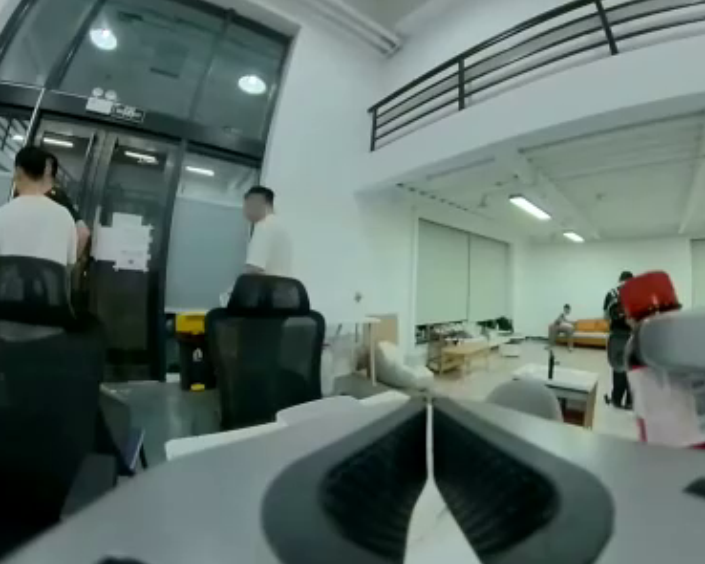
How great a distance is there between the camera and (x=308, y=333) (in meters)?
1.327

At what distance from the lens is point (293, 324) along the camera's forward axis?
4.253ft

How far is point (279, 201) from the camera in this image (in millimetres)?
3220

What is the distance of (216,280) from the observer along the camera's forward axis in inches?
123.36

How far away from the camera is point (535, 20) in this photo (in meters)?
1.622

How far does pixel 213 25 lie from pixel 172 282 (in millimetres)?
3062

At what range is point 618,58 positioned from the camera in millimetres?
1058

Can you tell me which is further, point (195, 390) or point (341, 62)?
point (341, 62)

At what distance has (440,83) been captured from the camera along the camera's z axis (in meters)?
2.630

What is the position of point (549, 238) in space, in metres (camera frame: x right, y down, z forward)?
(4.653, -1.024, 5.768)

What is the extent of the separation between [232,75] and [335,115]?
1.376m

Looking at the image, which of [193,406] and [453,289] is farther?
[453,289]

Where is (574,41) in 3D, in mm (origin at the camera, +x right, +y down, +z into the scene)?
(1690, -2007, 1428)

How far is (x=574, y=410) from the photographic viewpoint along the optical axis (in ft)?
5.104

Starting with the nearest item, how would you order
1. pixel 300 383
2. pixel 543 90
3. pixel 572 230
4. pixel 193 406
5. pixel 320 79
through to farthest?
pixel 300 383, pixel 543 90, pixel 193 406, pixel 320 79, pixel 572 230

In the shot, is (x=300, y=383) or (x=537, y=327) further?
(x=537, y=327)

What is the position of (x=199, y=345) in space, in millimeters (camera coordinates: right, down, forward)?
(-1490, 610, 2778)

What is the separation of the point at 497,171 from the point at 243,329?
3.087 m

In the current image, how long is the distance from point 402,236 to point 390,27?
3079mm

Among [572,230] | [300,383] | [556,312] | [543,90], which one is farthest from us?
[556,312]

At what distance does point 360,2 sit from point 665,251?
24.372ft

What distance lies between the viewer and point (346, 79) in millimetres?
3486

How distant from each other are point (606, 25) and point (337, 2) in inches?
124.27
